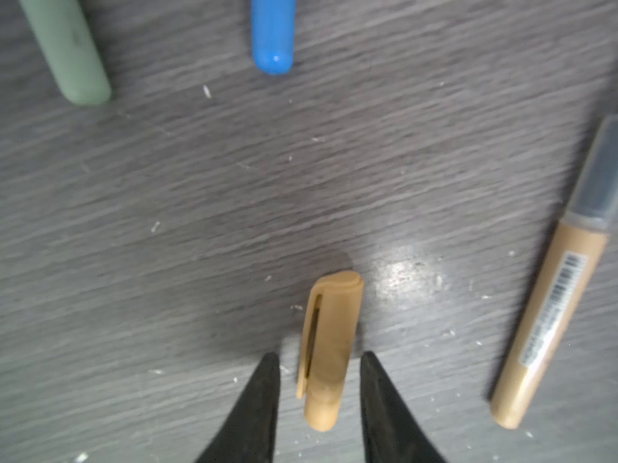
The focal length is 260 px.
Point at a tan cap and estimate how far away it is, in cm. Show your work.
Pixel: (328, 352)
Edge pixels: (310, 426), (340, 271)
Span in the image = sqrt((340 - 310)**2 + (426 - 271)**2) = 158 px
Actual span ~ 5.7 cm
Depth = focal length * actual span / span in the image = 260 * 5.7 / 158 = 9.4 cm
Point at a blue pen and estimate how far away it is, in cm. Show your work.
Pixel: (273, 36)
Edge pixels: (252, 37), (293, 37)
Span in the image = 293 - 252 = 41 px
Actual span ~ 1.0 cm
Depth = focal length * actual span / span in the image = 260 * 1.0 / 41 = 6.3 cm
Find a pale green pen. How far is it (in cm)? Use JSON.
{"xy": [69, 52], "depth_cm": 6.2}
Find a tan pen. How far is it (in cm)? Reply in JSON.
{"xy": [551, 288], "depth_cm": 8.7}
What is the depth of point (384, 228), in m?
0.09
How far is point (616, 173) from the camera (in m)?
0.08
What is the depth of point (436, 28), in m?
0.07
